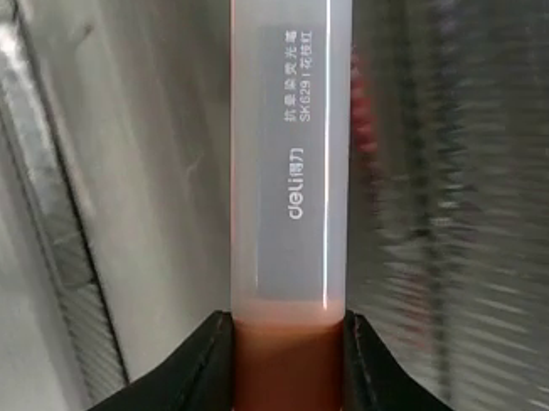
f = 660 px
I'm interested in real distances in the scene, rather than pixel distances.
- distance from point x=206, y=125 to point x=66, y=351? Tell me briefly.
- That's roughly 97 mm.
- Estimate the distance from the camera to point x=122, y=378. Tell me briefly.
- About 248 mm from the camera.
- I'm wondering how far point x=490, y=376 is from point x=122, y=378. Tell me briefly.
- About 140 mm apart.
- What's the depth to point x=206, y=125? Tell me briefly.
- About 255 mm from the camera.
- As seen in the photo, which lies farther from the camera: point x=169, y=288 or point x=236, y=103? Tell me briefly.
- Point x=169, y=288 lies farther out.
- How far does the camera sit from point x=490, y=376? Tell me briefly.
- It's roughly 169 mm from the lens.
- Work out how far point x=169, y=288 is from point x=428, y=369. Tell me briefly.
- Roughly 109 mm.
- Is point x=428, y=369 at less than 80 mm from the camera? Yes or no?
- no
